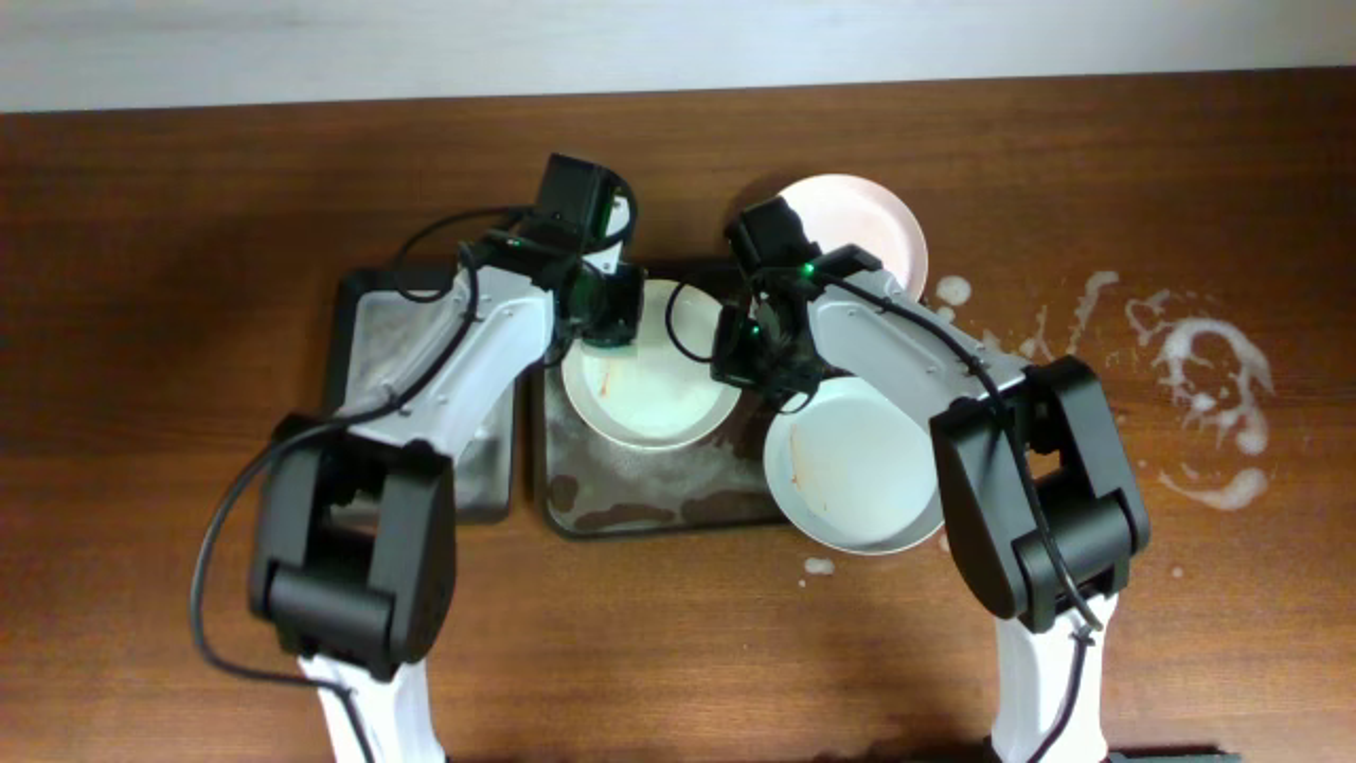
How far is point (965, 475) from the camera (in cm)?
51.3
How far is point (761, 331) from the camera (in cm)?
82.2
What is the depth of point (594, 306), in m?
0.777
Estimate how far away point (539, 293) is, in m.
0.624
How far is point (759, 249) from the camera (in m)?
0.777
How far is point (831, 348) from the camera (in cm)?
68.1
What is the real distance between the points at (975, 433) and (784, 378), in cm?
35.7
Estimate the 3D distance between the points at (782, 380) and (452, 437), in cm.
39.9
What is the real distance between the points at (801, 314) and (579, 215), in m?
0.178
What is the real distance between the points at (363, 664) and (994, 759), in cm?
45.8
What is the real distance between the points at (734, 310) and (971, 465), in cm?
39.6
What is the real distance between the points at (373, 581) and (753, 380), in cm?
44.5
